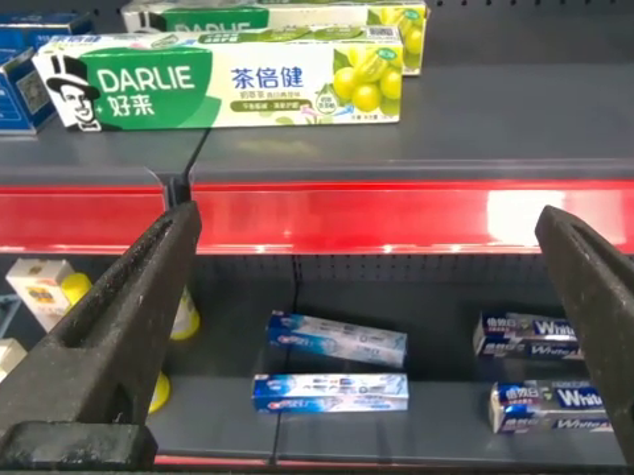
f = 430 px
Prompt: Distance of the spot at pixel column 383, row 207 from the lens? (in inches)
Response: 9.3 in

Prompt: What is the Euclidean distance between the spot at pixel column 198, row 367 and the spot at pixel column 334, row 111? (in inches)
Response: 19.1 in

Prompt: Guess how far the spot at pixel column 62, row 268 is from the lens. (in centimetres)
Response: 56.3 cm

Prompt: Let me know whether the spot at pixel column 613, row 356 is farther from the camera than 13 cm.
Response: no

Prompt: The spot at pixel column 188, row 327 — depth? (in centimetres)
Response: 66.8 cm

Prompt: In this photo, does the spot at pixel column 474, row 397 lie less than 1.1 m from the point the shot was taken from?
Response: yes

